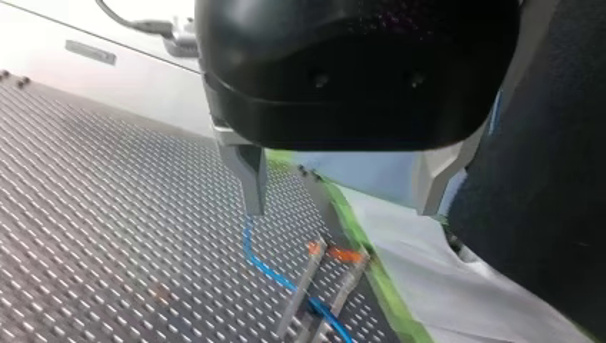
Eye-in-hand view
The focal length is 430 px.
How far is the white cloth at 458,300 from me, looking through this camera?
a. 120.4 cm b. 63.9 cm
b
